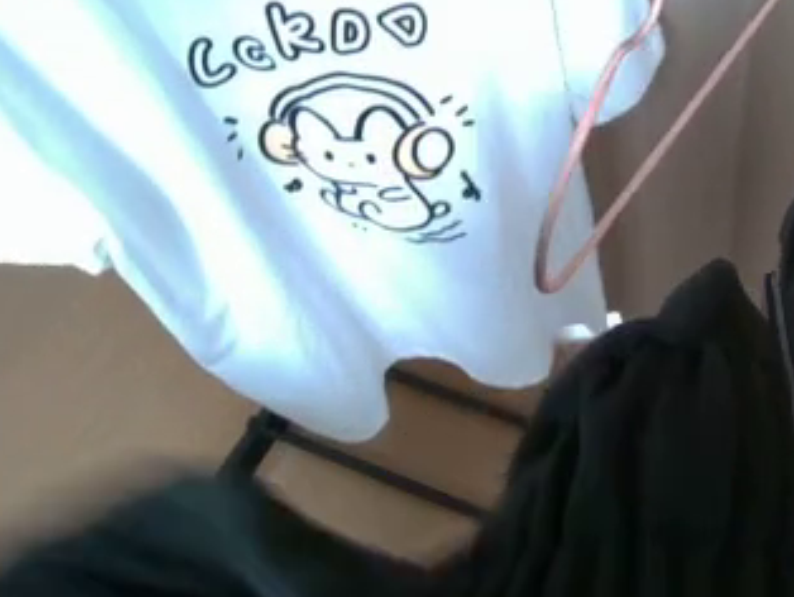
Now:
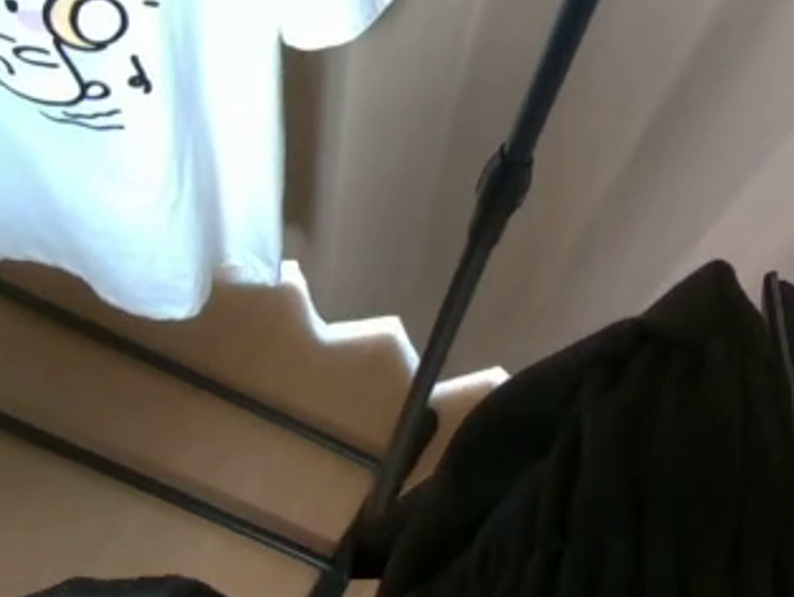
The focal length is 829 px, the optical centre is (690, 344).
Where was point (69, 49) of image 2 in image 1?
[416, 181]
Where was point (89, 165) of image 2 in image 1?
[446, 272]
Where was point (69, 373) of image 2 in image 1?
[459, 439]
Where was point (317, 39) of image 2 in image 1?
[605, 112]
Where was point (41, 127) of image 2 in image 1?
[407, 250]
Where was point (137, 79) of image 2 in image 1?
[469, 191]
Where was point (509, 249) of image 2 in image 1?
out of view
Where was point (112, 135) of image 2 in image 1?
[458, 242]
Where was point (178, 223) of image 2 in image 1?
[519, 306]
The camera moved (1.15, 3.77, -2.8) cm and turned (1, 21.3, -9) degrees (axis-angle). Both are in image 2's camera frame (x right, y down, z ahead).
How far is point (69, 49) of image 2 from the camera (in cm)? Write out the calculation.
Same point in image 1: (416, 181)
Lens distortion: too large to triangulate
Depth by eye ≈ 63.2 cm
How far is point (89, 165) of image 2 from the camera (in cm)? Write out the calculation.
Same point in image 1: (446, 272)
Lens distortion: too large to triangulate
Depth by eye ≈ 73.3 cm
